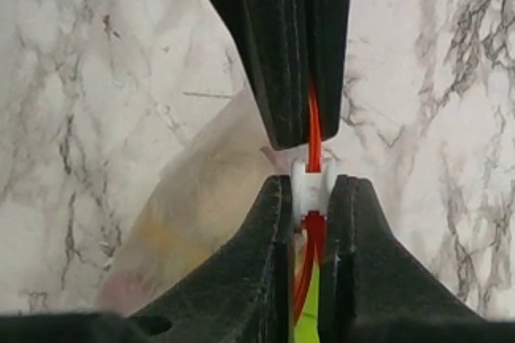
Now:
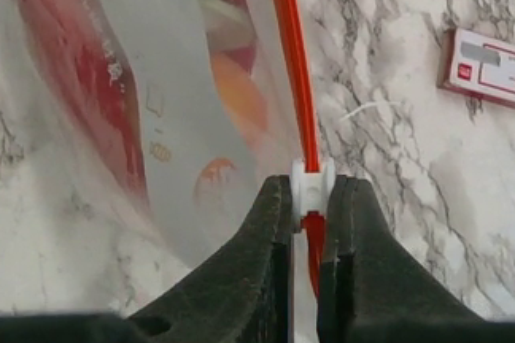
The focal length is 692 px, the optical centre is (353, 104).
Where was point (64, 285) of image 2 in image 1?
out of view
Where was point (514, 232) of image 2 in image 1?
out of view
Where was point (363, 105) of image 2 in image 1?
out of view
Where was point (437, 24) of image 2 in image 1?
out of view
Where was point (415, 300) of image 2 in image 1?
on the gripper
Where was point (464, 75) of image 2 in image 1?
out of view
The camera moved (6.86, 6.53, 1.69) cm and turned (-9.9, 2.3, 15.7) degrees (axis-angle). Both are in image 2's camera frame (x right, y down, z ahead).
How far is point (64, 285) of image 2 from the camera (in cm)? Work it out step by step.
Match in image 1: out of view, so can't triangulate
Estimated depth ≈ 33.8 cm
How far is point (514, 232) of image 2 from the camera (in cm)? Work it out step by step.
Match in image 1: out of view, so can't triangulate
Estimated depth ≈ 42.8 cm
